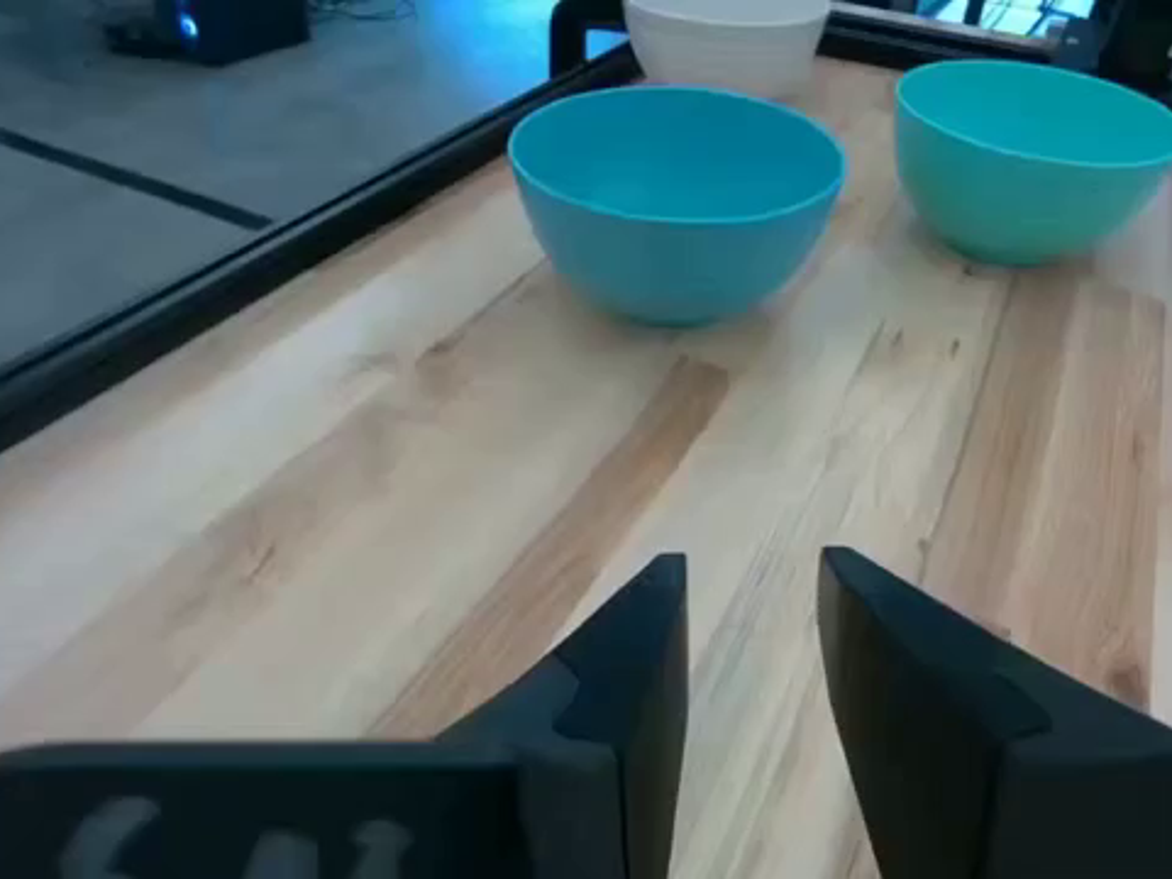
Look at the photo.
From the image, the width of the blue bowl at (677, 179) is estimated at 12 cm.
